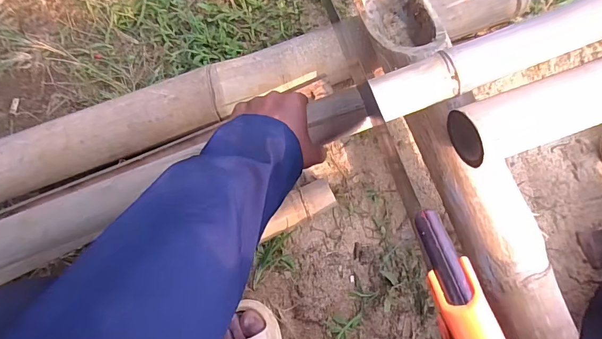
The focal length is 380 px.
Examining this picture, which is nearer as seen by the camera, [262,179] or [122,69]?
[262,179]

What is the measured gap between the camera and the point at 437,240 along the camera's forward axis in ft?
0.904

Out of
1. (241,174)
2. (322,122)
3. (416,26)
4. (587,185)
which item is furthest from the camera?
(587,185)

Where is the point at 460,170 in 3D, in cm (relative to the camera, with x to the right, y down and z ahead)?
(19.5, 0.0, 46.9)

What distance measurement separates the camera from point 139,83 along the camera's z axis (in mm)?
606

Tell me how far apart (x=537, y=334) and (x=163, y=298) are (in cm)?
45.0

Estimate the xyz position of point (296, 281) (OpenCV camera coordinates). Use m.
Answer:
(-0.007, 0.172, 0.594)

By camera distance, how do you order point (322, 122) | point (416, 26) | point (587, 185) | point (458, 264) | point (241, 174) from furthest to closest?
point (587, 185) → point (416, 26) → point (322, 122) → point (241, 174) → point (458, 264)

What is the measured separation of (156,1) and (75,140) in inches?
10.57

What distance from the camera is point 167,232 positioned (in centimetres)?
24.3

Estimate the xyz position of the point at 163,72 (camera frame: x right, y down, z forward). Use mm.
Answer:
(-221, -155, 608)

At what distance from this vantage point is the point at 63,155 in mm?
513

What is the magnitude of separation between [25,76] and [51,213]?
320 millimetres

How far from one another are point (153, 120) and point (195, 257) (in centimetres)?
32.5

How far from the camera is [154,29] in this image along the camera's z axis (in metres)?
0.622

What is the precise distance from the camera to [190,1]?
63.0cm

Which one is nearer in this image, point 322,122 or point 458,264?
point 458,264

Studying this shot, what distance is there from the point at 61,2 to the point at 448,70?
61.9cm

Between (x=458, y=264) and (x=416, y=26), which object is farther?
(x=416, y=26)

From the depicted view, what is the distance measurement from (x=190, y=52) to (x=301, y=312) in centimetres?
44.3

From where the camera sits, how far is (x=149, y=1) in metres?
0.619

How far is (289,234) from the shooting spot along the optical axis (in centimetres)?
60.0

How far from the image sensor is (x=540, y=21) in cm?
41.2
